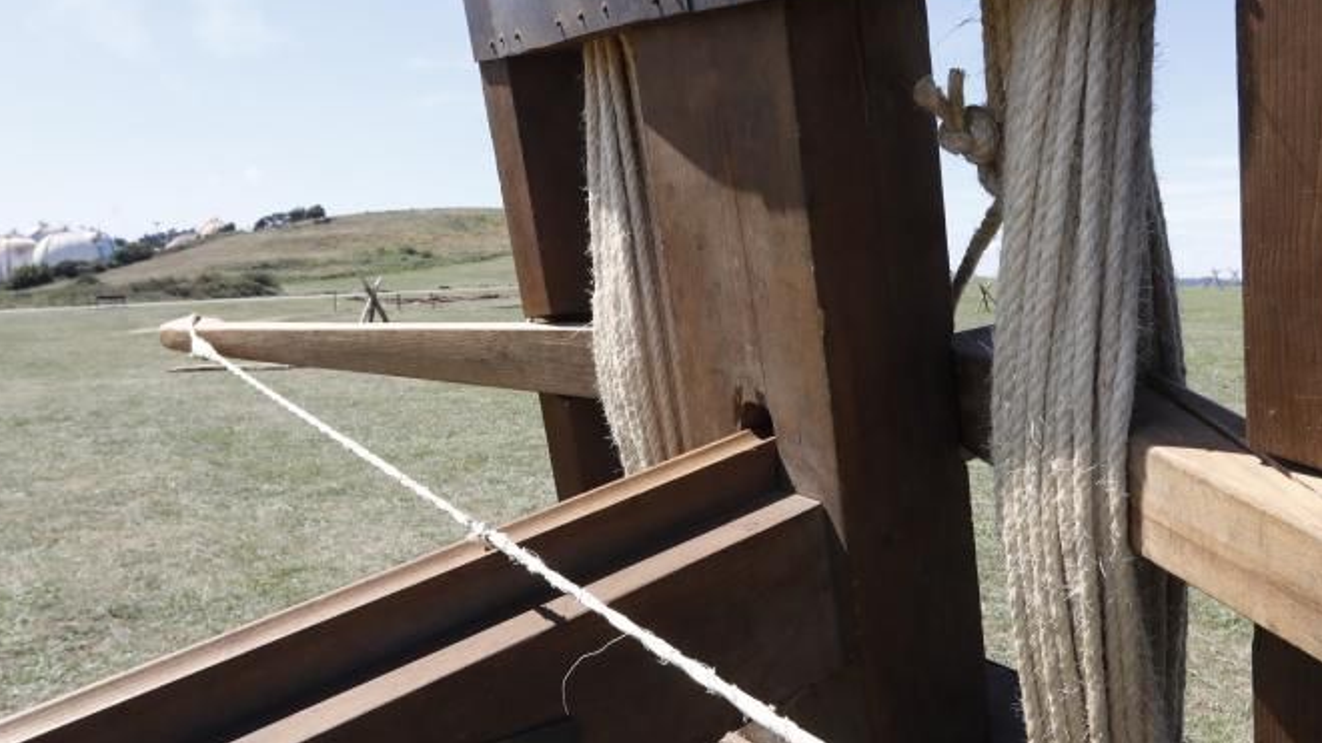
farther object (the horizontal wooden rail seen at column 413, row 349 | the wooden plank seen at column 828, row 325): the horizontal wooden rail
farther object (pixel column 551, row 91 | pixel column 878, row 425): pixel column 551, row 91
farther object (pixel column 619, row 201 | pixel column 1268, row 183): pixel column 619, row 201
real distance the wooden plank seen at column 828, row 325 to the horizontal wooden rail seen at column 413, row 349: 0.78 meters
